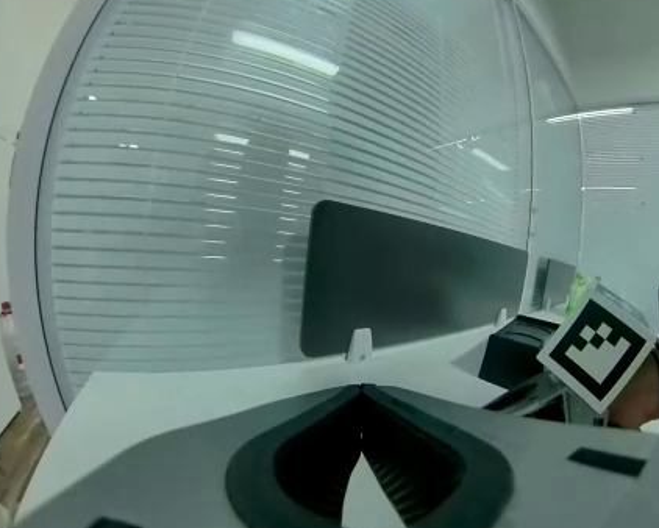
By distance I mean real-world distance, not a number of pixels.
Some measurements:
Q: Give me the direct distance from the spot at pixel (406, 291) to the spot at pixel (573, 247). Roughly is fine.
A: approx. 1724 millimetres
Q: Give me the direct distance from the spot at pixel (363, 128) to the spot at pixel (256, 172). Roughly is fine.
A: approx. 207 millimetres
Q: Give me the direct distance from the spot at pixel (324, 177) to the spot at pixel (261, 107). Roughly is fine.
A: approx. 143 millimetres
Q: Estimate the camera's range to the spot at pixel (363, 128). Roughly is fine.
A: approx. 386 millimetres
